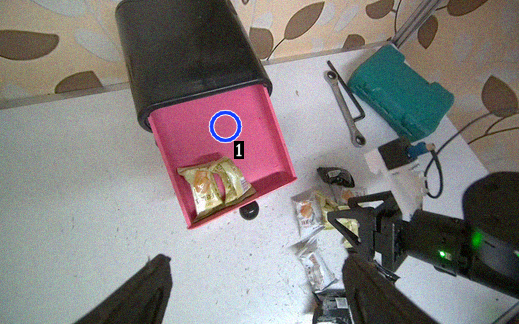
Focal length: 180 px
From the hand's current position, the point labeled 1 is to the left.
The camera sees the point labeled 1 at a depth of 29.3 centimeters.
